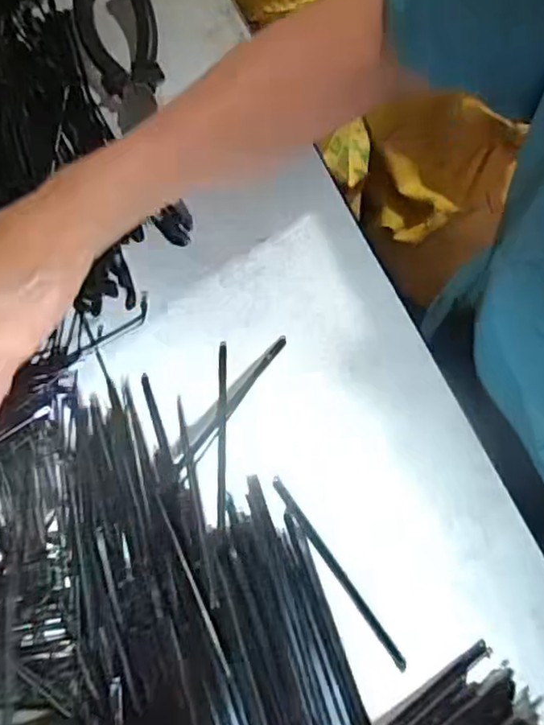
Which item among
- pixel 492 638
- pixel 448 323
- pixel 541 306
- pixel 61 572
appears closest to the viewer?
pixel 541 306

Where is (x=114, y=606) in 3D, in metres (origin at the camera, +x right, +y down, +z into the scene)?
(-0.070, 0.108, 0.325)

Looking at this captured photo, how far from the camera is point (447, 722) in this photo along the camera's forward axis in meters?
0.295

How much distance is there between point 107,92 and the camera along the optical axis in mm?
404

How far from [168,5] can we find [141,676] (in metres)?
0.416

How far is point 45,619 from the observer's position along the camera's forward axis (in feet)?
1.095

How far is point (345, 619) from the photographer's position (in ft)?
1.050

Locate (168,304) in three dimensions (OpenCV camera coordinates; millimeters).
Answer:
(-59, -37, 367)

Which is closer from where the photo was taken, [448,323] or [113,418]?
[113,418]

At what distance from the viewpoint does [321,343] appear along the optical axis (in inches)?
13.63

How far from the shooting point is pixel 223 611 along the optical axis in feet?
1.046

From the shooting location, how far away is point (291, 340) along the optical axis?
1.144 feet

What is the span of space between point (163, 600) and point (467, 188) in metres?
0.689

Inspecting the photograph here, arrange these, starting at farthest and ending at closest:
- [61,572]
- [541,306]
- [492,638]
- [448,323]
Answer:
[448,323], [61,572], [492,638], [541,306]

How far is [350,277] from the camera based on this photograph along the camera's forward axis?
0.350 metres

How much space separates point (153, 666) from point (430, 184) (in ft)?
2.258

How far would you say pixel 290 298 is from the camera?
355 millimetres

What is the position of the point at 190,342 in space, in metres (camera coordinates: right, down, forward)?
(-0.045, -0.015, 0.360)

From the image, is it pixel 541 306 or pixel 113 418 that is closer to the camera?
pixel 541 306

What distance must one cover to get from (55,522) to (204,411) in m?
0.088

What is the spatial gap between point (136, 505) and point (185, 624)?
5.9 cm

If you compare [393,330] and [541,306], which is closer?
[541,306]
